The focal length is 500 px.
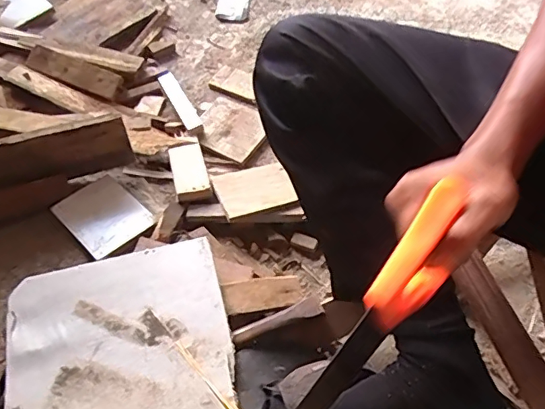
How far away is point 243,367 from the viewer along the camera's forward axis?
0.60m

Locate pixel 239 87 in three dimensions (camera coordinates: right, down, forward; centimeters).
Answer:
(-6.5, -22.7, 97.6)

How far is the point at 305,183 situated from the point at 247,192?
20.9 cm

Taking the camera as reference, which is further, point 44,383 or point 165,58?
point 165,58

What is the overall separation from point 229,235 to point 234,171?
0.13 metres

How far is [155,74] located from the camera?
99.5 centimetres

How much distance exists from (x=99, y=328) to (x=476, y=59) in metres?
0.52

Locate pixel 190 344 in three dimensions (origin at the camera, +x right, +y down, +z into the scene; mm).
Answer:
(-98, 166, 596)

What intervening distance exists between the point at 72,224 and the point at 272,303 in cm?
32.0

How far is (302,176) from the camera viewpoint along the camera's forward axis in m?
0.58

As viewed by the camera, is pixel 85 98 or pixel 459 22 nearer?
pixel 85 98

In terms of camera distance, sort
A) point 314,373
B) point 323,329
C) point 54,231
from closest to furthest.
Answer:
1. point 314,373
2. point 323,329
3. point 54,231

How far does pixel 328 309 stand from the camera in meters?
0.64

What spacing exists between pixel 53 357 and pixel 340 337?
35.2cm

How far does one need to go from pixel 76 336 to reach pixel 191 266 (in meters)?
0.16

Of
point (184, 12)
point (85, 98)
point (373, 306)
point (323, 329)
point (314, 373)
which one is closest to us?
point (373, 306)

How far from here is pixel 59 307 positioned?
63.1cm

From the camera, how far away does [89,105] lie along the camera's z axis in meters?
0.92

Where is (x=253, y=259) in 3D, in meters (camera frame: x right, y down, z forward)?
(-0.027, 0.080, 0.729)

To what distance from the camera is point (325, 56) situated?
0.55 m

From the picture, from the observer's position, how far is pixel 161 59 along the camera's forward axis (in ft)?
3.37

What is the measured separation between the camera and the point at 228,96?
0.96m

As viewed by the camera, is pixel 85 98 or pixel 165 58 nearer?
pixel 85 98
